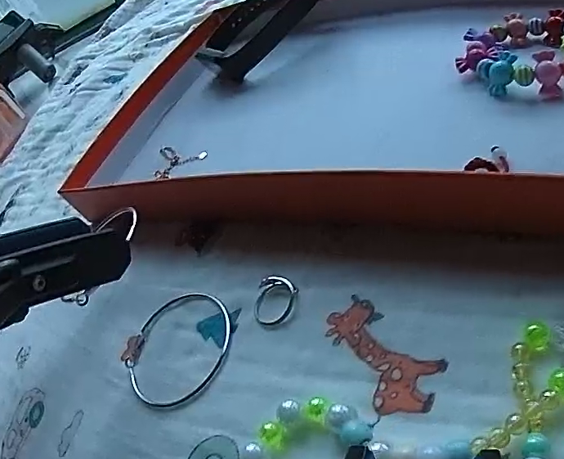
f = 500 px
depth at the orange tray at (418,205): 16.1 cm
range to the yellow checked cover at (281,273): not in the image
range to the surface at (145,144): 32.7 cm
